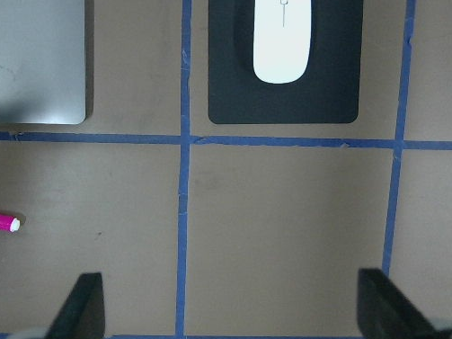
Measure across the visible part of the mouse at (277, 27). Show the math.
Real size ≈ 5.8 cm
Endpoints: (253, 27), (311, 27)
Apparent size = 311 − 253 = 58 px
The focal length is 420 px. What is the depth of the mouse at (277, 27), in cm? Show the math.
Distance from the camera = focal length × real size ÷ apparent size = 420 × 5.8 ÷ 58 = 42.0 cm
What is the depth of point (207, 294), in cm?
48.7
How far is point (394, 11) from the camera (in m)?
0.443
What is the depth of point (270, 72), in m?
0.432
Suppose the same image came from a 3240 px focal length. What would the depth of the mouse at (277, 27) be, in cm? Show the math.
Distance from the camera = focal length × real size ÷ apparent size = 3240 × 5.8 ÷ 58 = 324.0 cm
